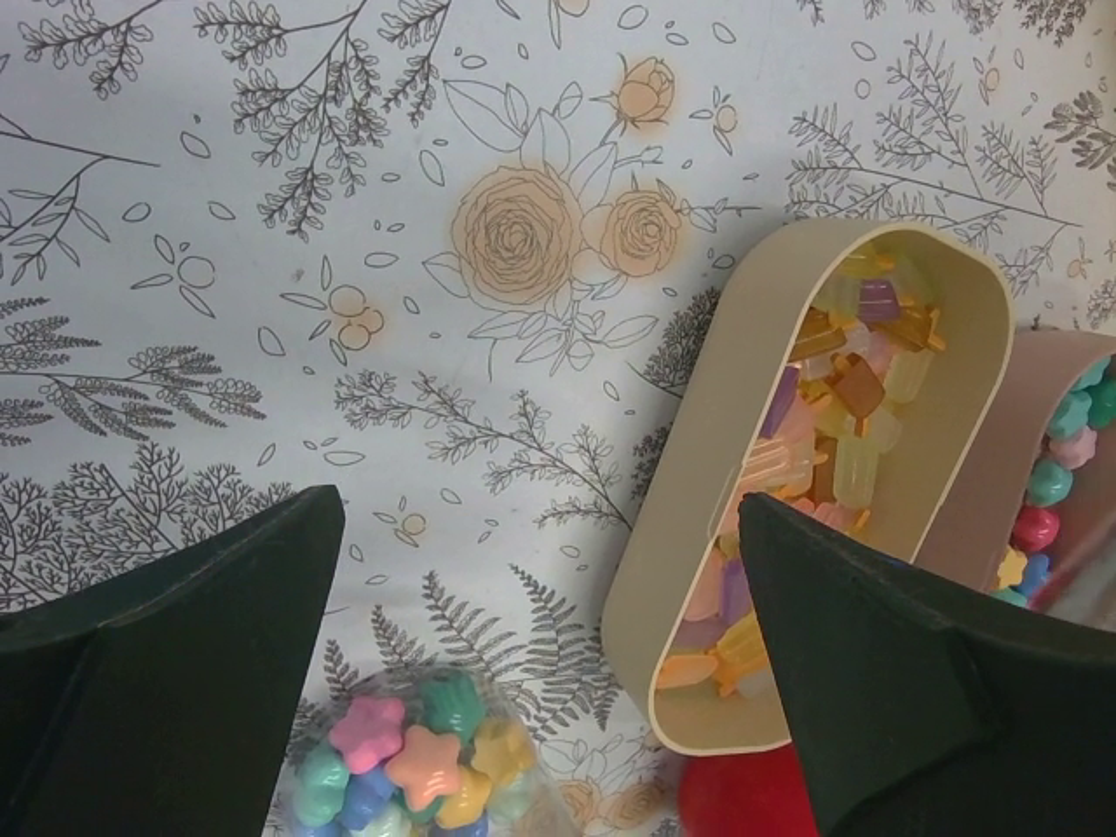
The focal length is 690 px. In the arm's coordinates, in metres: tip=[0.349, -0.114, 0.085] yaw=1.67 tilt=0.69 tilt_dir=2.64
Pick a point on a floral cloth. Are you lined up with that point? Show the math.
Floral cloth: pixel (401, 251)
Spot straight below the gripper: (447, 421)
Gap right in the image ≈ -0.011 m
Gap up in the image ≈ 0.050 m
Image right, in the arm's axes = (cos(yaw), sin(yaw)) = (cos(1.67), sin(1.67)) = (-0.099, 0.995)
Image up, in the arm's axes = (-sin(yaw), cos(yaw)) = (-0.995, -0.099)
Move = gap right · image right + gap up · image up = -0.011 · (-0.099, 0.995) + 0.050 · (-0.995, -0.099) = (-0.049, -0.016) m
Goal = tip + move = (0.349, -0.114) + (-0.049, -0.016) = (0.300, -0.130) m
Distance to move = √((-0.049)² + (-0.016)²) = 0.052 m
Lined up (within 0.02 m)? 0.052 ≥ 0.02, so no
